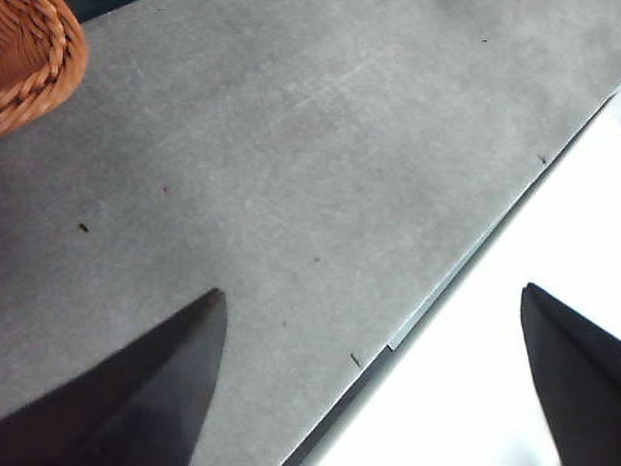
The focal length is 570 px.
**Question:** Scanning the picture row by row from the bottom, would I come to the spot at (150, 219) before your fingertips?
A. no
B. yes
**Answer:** A

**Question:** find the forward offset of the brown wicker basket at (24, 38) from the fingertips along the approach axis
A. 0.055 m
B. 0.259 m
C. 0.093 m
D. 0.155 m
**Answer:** D

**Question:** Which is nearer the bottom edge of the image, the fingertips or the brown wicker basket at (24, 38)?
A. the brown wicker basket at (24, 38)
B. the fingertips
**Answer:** B

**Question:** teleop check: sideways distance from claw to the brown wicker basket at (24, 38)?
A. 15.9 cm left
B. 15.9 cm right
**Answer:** A

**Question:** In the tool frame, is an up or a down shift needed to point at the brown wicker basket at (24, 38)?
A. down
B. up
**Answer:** B

